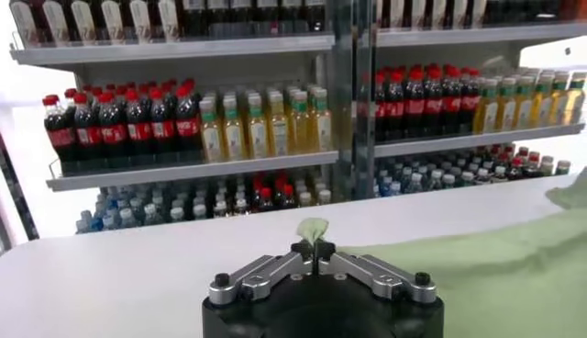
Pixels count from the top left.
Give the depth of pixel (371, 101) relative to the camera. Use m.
about 0.857 meters
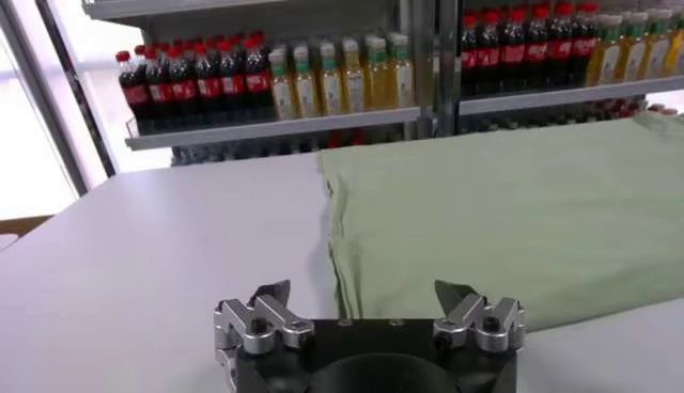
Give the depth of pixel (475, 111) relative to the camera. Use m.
about 1.068 meters
